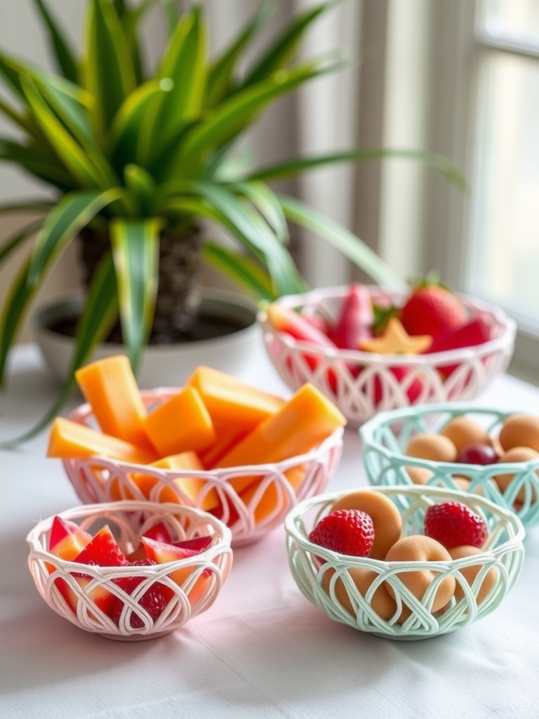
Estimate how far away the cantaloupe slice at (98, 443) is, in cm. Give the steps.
Endpoints: (48, 445), (154, 458)
Actual size ≈ 5.0 cm
Size in the image = √((154 − 48)² + (458 − 445)²) = 107 px
Focal length ≈ 1740 px
Distance = focal length × actual size / size in the image = 1740 × 5.0 / 107 = 81.3 cm
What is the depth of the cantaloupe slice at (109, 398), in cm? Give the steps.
Endpoints: (116, 355), (150, 453)
Actual size ≈ 5.0 cm
Size in the image = √((150 − 116)² + (453 − 355)²) = 104 px
Distance = focal length × actual size / size in the image = 1740 × 5.0 / 104 = 83.7 cm
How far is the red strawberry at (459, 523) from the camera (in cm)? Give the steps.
Endpoints: (424, 528), (487, 528)
Actual size ≈ 2.7 cm
Size in the image = 487 − 424 = 63 px
Distance = focal length × actual size / size in the image = 1740 × 2.7 / 63 = 74.6 cm
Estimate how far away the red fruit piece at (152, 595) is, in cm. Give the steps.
Endpoints: (140, 561), (140, 628)
Actual size ≈ 2.8 cm
Size in the image = 628 − 561 = 67 px
Distance = focal length × actual size / size in the image = 1740 × 2.8 / 67 = 72.7 cm
